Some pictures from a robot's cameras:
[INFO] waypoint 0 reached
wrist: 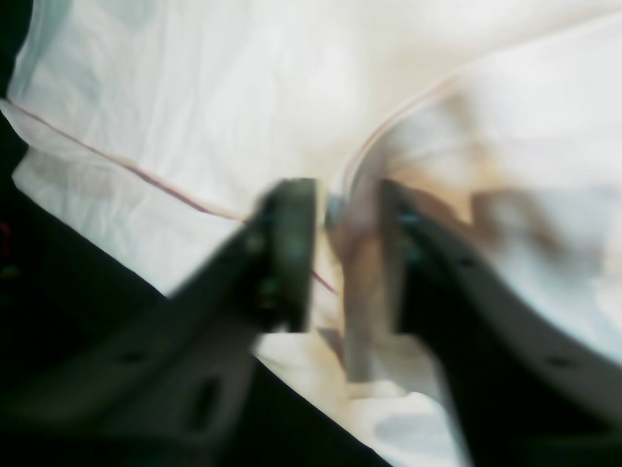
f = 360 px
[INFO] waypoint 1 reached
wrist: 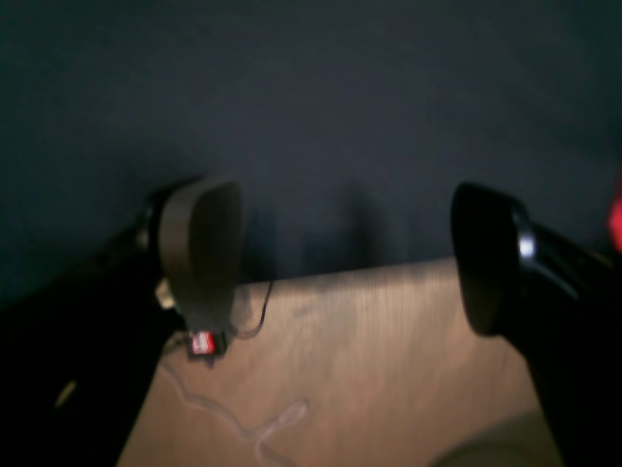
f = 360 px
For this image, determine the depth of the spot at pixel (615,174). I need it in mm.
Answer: 192
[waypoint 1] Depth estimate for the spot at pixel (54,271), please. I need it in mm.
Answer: 196
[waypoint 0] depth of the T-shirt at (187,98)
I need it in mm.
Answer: 263
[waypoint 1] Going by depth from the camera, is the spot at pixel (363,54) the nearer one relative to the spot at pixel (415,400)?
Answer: Yes.
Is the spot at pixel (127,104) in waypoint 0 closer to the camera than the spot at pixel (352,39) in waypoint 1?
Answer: No.
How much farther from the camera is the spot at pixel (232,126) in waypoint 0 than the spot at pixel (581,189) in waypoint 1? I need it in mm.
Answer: 47
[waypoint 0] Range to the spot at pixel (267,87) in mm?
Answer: 219
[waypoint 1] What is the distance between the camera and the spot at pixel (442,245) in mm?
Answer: 201
